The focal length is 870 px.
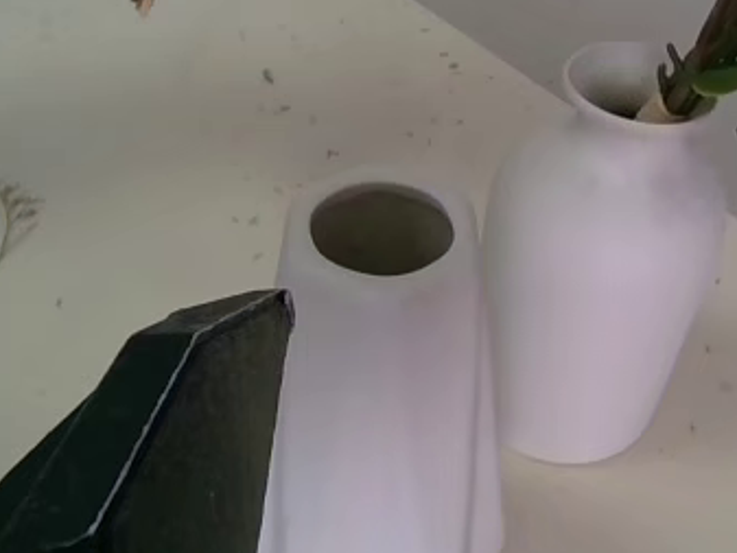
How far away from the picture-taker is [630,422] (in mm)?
302

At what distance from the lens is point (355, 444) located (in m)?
0.186

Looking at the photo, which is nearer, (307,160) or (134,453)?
(134,453)

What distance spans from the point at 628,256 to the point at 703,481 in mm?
112

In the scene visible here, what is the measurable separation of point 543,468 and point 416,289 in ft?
0.526

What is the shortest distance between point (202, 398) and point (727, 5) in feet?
0.595

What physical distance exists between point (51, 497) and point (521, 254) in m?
0.214

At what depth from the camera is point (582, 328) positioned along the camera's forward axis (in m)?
0.264

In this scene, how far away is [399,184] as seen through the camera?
0.625 ft

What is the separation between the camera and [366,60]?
49.9 centimetres

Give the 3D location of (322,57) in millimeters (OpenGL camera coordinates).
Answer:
(-25, 125, -498)

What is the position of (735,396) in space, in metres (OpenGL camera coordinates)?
(0.148, -0.049, -0.334)

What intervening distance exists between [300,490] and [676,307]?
13.1cm

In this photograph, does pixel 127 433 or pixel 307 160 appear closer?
pixel 127 433

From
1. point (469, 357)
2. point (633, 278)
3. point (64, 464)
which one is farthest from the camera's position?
point (633, 278)

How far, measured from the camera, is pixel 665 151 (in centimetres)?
23.6

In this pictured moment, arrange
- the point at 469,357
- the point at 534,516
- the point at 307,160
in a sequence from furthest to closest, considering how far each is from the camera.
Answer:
the point at 307,160 > the point at 534,516 > the point at 469,357

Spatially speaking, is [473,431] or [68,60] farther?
[68,60]

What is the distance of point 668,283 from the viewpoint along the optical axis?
253 millimetres

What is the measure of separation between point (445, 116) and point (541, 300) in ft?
0.714

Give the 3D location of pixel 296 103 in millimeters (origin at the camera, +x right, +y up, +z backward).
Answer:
(-37, 92, -463)

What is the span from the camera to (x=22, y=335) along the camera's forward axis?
0.348 metres

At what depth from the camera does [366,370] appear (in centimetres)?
17.5
